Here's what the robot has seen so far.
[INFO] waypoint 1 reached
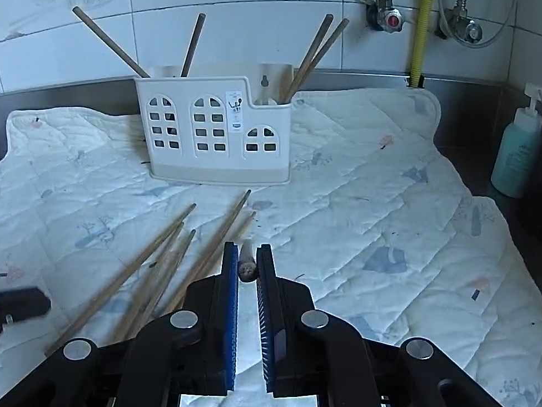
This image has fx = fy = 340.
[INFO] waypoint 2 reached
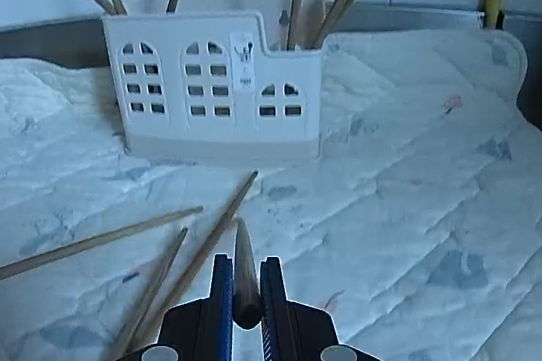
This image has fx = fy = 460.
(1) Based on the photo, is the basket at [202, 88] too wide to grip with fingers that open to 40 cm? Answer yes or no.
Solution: no
